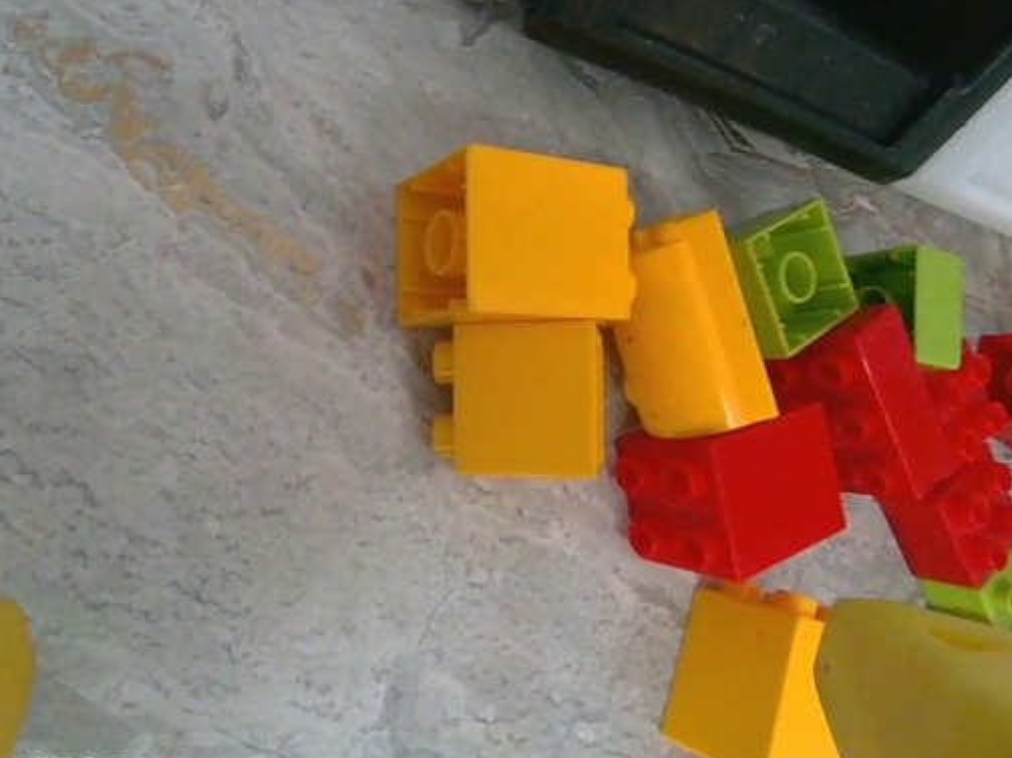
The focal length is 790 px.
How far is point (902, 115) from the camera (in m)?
0.196
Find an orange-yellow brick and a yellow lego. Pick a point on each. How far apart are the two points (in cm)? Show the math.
Orange-yellow brick: pixel (687, 340), depth ≈ 17.2 cm
Yellow lego: pixel (508, 234), depth ≈ 14.9 cm
Difference in the image plane ≈ 4.6 cm
Depth difference = 17.2 - 14.9 = 2.3 cm
Distance = √(difference in the image plane² + depth difference²) = √(4.6² + 2.3²) = 5.1 cm
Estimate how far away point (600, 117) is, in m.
0.202
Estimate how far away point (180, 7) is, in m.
0.156
